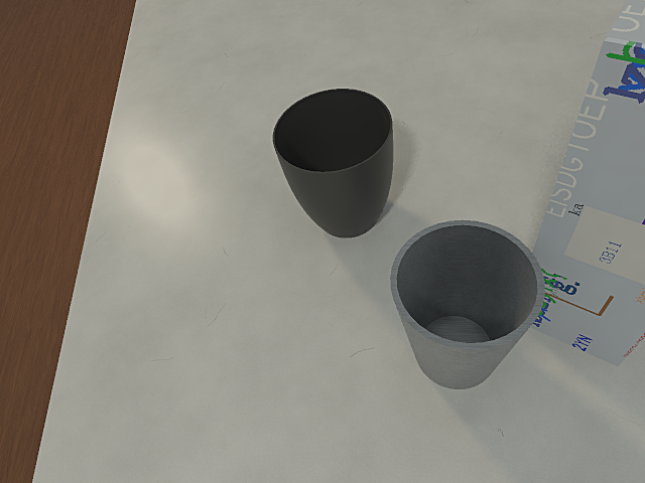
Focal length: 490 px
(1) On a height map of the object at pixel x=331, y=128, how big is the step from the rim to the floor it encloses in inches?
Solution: 3
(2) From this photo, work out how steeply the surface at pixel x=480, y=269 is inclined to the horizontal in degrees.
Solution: 83
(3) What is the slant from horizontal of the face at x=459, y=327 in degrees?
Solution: 0
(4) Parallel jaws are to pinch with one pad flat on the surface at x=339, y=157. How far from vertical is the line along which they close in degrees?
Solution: 78
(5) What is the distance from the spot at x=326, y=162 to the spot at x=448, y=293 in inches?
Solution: 5
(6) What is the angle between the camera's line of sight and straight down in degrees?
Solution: 36
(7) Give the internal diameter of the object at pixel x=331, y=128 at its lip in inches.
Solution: 3
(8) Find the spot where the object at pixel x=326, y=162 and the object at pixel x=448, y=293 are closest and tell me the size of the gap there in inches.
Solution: 2
